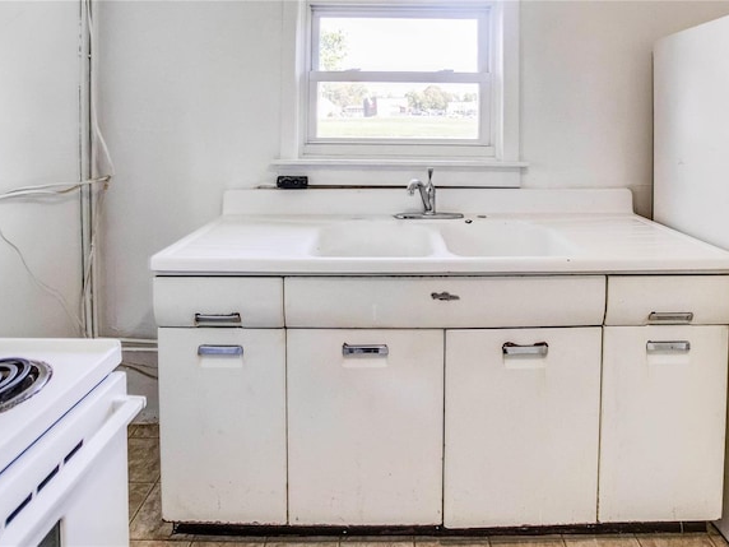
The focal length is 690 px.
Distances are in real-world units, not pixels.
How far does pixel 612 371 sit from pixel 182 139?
166cm

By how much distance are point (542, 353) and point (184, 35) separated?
167cm

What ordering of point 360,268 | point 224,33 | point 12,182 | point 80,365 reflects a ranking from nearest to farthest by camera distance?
point 80,365 → point 360,268 → point 12,182 → point 224,33

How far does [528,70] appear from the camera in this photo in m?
2.47

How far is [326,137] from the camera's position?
260 centimetres

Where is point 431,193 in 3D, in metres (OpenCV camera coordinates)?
(0.23, -0.28, 2.39)

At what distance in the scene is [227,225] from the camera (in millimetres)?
2285

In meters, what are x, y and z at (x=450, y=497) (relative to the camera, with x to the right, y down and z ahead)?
(0.23, 0.60, 1.82)

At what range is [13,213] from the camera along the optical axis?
2076 millimetres

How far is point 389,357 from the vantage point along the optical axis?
177 centimetres

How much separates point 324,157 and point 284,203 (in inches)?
9.7

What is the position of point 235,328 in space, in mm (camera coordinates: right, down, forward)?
(-332, 141, 1762)

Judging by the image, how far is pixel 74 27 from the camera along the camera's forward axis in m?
2.34

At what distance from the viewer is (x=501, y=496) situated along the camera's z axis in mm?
1820

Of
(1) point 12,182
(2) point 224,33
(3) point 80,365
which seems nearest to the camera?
(3) point 80,365

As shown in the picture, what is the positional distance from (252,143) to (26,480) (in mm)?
1870

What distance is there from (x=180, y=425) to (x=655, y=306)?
127cm

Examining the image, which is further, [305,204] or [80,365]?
[305,204]

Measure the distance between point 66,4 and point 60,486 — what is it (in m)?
1.98

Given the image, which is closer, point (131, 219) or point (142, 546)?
point (142, 546)

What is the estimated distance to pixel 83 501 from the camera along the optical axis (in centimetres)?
89

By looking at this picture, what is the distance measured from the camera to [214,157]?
250 centimetres

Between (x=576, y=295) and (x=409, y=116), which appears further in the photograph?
(x=409, y=116)
